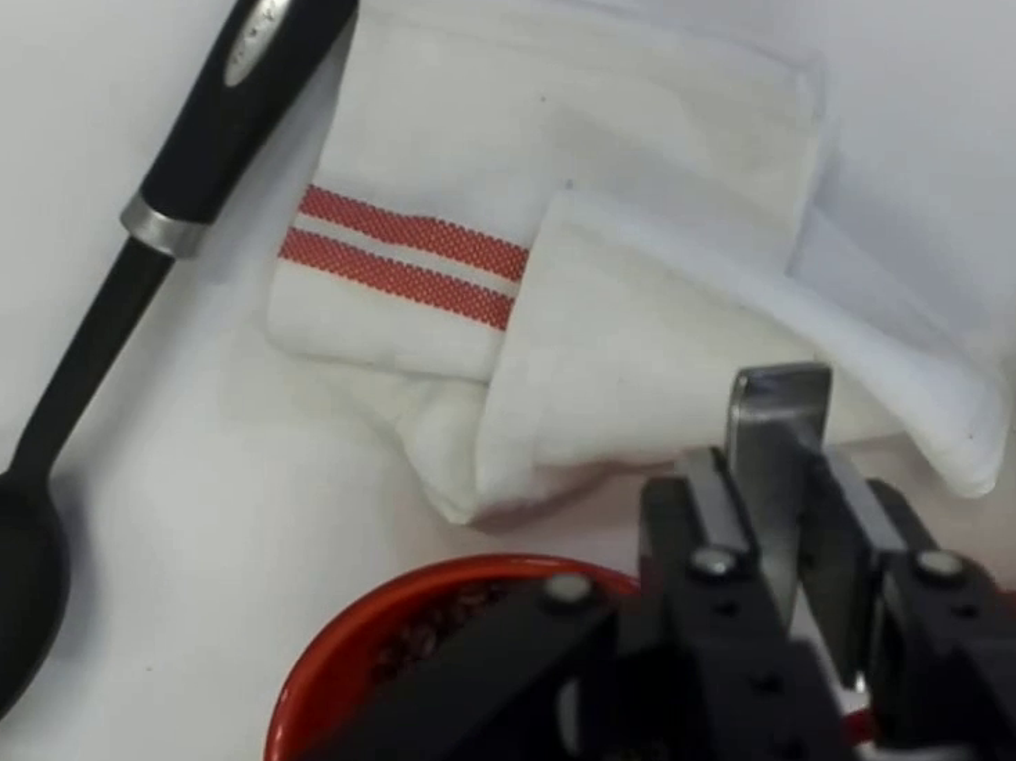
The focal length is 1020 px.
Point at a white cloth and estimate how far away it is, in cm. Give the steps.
Position in the image: (534, 292)
Edges: (304, 205), (1001, 393)
Apparent span = √((1001 − 304)² + (393 − 205)²) = 722 px
True span ≈ 19.6 cm
Depth = focal length × true span ÷ apparent span = 1020 × 19.6 ÷ 722 = 27.7 cm
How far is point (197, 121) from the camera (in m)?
0.288
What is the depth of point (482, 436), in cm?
28.3
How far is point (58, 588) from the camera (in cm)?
34.1
